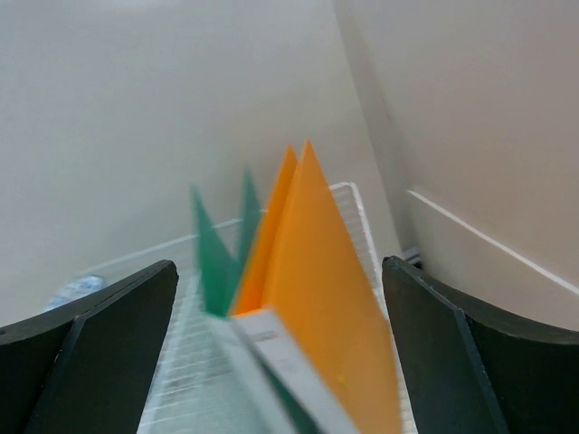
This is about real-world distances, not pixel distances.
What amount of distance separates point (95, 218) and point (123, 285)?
1.363 feet

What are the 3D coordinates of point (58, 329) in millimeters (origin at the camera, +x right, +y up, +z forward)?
(-50, -24, 76)

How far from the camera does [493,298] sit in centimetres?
44.4

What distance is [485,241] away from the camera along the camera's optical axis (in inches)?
16.32

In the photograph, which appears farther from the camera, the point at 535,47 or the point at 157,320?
the point at 535,47

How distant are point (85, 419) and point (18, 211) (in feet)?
1.527

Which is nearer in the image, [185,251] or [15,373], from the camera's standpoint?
[15,373]

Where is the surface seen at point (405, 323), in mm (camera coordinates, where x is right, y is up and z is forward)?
(38, -35, 119)

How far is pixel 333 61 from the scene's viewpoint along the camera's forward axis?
474 mm

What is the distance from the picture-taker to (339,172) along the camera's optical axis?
1.768 feet

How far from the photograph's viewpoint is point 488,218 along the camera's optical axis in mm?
392

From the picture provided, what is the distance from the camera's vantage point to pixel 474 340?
75 millimetres

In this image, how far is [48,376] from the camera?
7.1cm

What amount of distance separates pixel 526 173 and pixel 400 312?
25.7cm

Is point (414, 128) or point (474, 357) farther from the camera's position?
point (414, 128)

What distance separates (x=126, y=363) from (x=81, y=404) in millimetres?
21

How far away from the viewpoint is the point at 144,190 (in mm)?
473
